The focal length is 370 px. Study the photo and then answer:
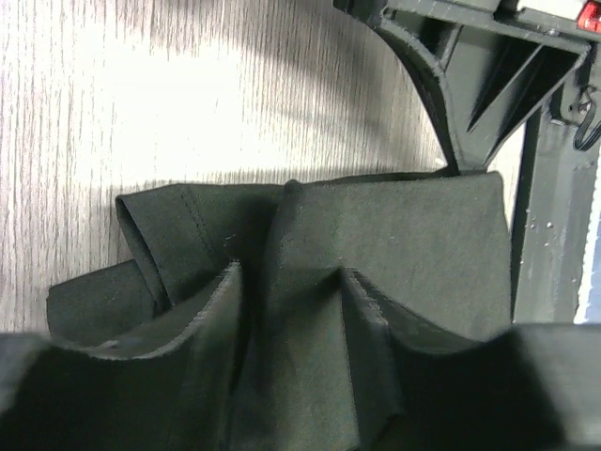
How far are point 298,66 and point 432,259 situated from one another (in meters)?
0.122

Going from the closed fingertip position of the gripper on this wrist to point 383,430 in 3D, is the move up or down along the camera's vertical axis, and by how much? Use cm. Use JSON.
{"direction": "down", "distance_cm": 2.6}

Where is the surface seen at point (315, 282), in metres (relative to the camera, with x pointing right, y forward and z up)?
(0.006, 0.153, -0.023)

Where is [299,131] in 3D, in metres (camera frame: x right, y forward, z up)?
(-0.001, 0.197, 0.051)

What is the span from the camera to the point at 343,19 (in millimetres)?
203

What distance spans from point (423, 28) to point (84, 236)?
0.535ft

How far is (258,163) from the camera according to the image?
0.616 ft

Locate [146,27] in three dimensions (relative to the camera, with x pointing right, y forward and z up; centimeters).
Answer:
(-6.6, 15.5, 8.5)

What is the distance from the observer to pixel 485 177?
201 mm

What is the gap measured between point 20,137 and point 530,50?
0.685ft

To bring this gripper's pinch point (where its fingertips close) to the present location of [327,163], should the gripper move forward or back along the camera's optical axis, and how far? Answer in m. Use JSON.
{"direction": "forward", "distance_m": 0.059}

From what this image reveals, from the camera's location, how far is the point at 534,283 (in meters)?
0.333

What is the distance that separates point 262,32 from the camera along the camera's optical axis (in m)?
0.181

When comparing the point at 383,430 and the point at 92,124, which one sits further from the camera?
the point at 92,124

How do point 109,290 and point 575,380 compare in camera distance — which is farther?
point 109,290

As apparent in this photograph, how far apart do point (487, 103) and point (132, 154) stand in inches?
6.48

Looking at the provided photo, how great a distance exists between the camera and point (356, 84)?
21.2 cm

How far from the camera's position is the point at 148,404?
0.176 feet

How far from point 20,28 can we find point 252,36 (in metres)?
0.093

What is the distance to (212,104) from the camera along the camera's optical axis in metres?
0.173

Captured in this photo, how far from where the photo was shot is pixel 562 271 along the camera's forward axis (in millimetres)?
354

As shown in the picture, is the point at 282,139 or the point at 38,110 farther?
the point at 282,139

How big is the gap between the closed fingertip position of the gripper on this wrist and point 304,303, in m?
0.014

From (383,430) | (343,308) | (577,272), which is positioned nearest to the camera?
(383,430)

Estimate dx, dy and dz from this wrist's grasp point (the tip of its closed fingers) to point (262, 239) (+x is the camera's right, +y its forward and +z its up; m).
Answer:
(-0.014, 0.016, 0.013)

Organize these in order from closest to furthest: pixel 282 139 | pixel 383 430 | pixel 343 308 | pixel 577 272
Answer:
pixel 383 430 → pixel 343 308 → pixel 282 139 → pixel 577 272

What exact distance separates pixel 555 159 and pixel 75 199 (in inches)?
14.53
